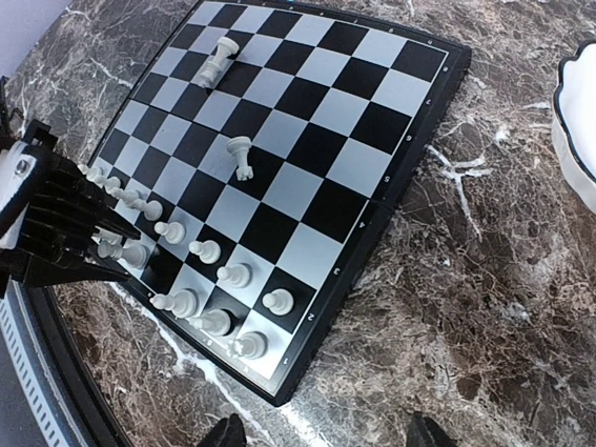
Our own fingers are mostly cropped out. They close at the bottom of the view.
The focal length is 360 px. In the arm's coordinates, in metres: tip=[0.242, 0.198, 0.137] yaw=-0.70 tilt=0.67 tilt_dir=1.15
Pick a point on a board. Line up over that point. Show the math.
Board: at (313, 116)
Going straight down, the gripper lands at: (370, 374)
Gap right in the image ≈ -0.031 m
Gap up in the image ≈ 0.172 m
Image right, in the arm's axes = (cos(yaw), sin(yaw)) = (cos(-0.70), sin(-0.70)) = (0.765, -0.644)
Image up, in the arm's axes = (-sin(yaw), cos(yaw)) = (0.644, 0.765)
Move = gap right * image right + gap up * image up = -0.031 * (0.765, -0.644) + 0.172 * (0.644, 0.765) = (0.087, 0.152) m
Goal = tip + move = (0.242, 0.198) + (0.087, 0.152) = (0.329, 0.350) m
Length of the move = sqrt(0.087^2 + 0.152^2) = 0.175 m
Lined up before the move (within 0.02 m)? 0.175 >= 0.02, so no
